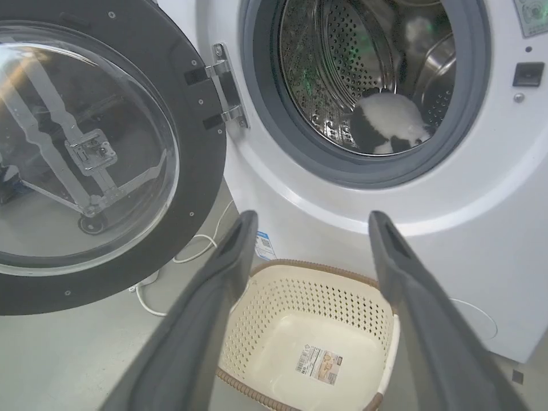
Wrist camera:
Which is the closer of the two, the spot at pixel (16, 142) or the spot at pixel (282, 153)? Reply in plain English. When the spot at pixel (16, 142) and the spot at pixel (282, 153) are compared by distance to the camera, the closer is the spot at pixel (16, 142).
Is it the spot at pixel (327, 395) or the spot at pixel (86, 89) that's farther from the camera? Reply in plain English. In this photo, of the spot at pixel (327, 395) and the spot at pixel (86, 89), the more distant one is the spot at pixel (327, 395).
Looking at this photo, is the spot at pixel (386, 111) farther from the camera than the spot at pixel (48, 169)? yes
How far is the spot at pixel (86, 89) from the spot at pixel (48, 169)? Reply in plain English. A straight line from the spot at pixel (86, 89) to the spot at pixel (48, 169) would be 4.2 in long.
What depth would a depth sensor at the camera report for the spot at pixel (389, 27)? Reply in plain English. The distance from the camera to the spot at pixel (389, 27) is 23.6 in.
